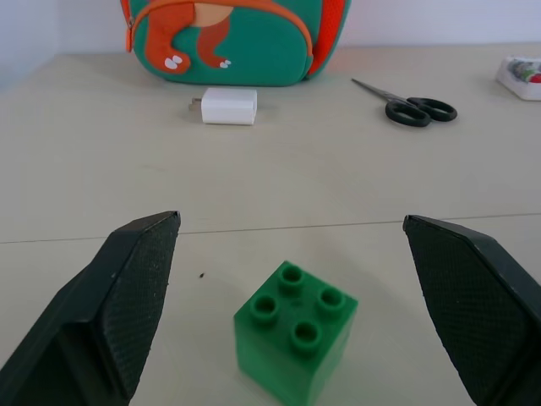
Prompt: Distance of the green cube at 296,330 from the lens (meters)? Reply in plain English.
Response: Around 0.111 m.

Prompt: The spot at pixel 424,224 is how far from the camera (meters)? Reply in plain English.
Response: Estimated at 0.093 m.

Prompt: Distance, the green cube at 296,330 to the spot at pixel 310,374 (meters)? Reply in plain English.
Response: They're about 0.014 m apart.

Prompt: Next, the distance between the spot at pixel 473,293 and the spot at pixel 84,280. [meters] Reply in plain English.
Response: roughly 0.078 m

Prompt: Has the spot at pixel 442,249 got more than 0.17 m of space between it and the camera?
Response: No.

Prompt: Identify the one closer to the camera: the spot at pixel 84,280 or the spot at pixel 310,374. Reply in plain English.
Response: The spot at pixel 84,280 is closer.

